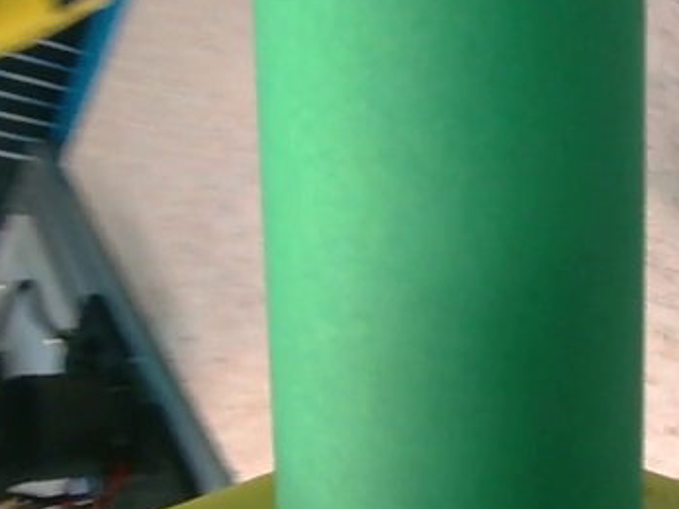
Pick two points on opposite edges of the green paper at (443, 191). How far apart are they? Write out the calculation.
Real span ≈ 2.7 cm
Edge pixels: (265, 191), (642, 191)
Apparent span = 642 − 265 = 377 px
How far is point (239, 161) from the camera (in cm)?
45.2
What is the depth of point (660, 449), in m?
0.25
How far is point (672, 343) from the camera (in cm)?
25.4
